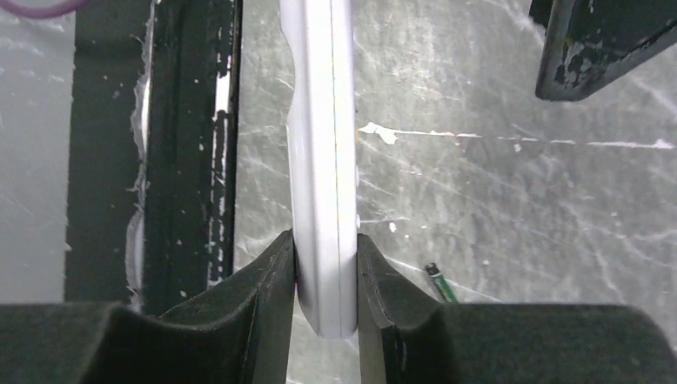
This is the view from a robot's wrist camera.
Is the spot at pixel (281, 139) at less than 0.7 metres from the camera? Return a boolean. true
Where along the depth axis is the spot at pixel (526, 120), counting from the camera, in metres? It's 0.354 metres away.
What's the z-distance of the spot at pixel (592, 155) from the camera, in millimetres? I'd estimate 364 millimetres.
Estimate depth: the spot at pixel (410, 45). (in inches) Roughly 13.3 inches from the viewpoint.
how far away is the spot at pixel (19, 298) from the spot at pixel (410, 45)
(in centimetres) Around 37.2 centimetres.
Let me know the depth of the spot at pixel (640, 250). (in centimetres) Approximately 36.9 centimetres.
